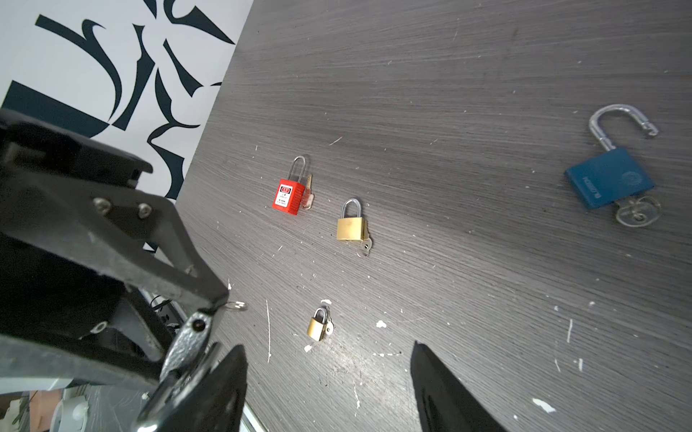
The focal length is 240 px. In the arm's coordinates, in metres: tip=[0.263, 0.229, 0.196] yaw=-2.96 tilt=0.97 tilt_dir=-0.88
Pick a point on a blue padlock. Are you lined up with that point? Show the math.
Blue padlock: pixel (608, 183)
Going straight down, the gripper lands at: (435, 327)
Gap right in the image ≈ 0.141 m
Gap up in the image ≈ 0.100 m
Image right, in the arm's axes = (cos(yaw), sin(yaw)) = (cos(-2.96), sin(-2.96)) = (-0.984, -0.181)
Image up, in the arm's axes = (-sin(yaw), cos(yaw)) = (0.181, -0.984)
Move = gap right × image right + gap up × image up = 0.141 × (-0.984, -0.181) + 0.100 × (0.181, -0.984) = (-0.121, -0.124) m
New position = tip + move = (0.263, 0.229) + (-0.121, -0.124) = (0.142, 0.105) m
Distance to move = √((-0.121)² + (-0.124)²) = 0.173 m
Lined up (within 0.02 m)? 0.173 ≥ 0.02, so no
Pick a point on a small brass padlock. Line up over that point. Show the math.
Small brass padlock: pixel (318, 325)
Going straight down, the gripper lands at: (435, 327)
Gap right in the image ≈ -0.134 m
Gap up in the image ≈ -0.001 m
Image right, in the arm's axes = (cos(yaw), sin(yaw)) = (cos(-2.96), sin(-2.96)) = (-0.984, -0.181)
Image up, in the arm's axes = (-sin(yaw), cos(yaw)) = (0.181, -0.984)
Move = gap right × image right + gap up × image up = -0.134 × (-0.984, -0.181) + (-0.001) × (0.181, -0.984) = (0.132, 0.025) m
New position = tip + move = (0.263, 0.229) + (0.132, 0.025) = (0.395, 0.254) m
Distance to move = √(0.132² + 0.025²) = 0.134 m
Already lined up (within 0.02 m)? 0.134 ≥ 0.02, so no
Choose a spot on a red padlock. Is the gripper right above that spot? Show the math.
Red padlock: pixel (288, 196)
Going straight down, the gripper lands at: (435, 327)
Gap right in the image ≈ -0.179 m
Gap up in the image ≈ 0.166 m
Image right, in the arm's axes = (cos(yaw), sin(yaw)) = (cos(-2.96), sin(-2.96)) = (-0.984, -0.181)
Image up, in the arm's axes = (-sin(yaw), cos(yaw)) = (0.181, -0.984)
Move = gap right × image right + gap up × image up = -0.179 × (-0.984, -0.181) + 0.166 × (0.181, -0.984) = (0.206, -0.131) m
New position = tip + move = (0.263, 0.229) + (0.206, -0.131) = (0.469, 0.098) m
Distance to move = √(0.206² + (-0.131)²) = 0.244 m
Lined up (within 0.02 m)? 0.244 ≥ 0.02, so no
